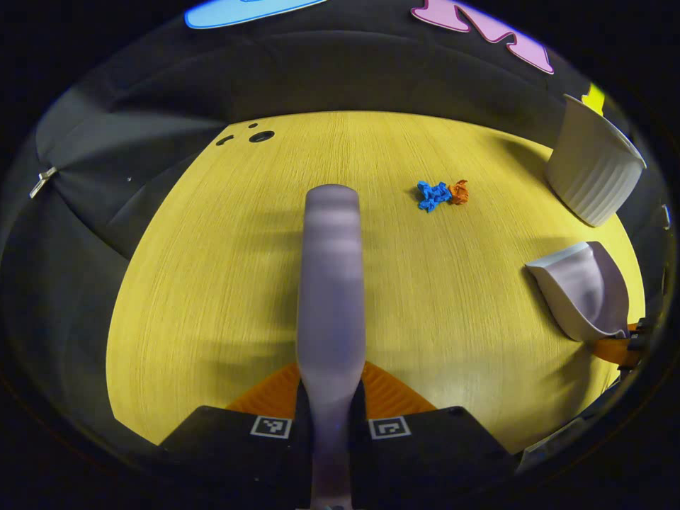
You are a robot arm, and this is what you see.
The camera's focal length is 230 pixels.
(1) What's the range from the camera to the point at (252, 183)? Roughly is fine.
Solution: The point at (252, 183) sits about 30 cm away.
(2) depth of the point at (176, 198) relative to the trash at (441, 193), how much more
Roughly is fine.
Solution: Looks like 5 cm.
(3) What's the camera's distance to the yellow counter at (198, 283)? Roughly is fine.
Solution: I'd say 21 cm.
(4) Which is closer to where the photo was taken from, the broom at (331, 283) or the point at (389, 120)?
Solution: It looks like the broom at (331, 283) is nearer.
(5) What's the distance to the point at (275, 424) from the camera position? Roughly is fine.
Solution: It's about 6 cm away.
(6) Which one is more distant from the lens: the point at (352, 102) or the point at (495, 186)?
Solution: Looks like the point at (352, 102).
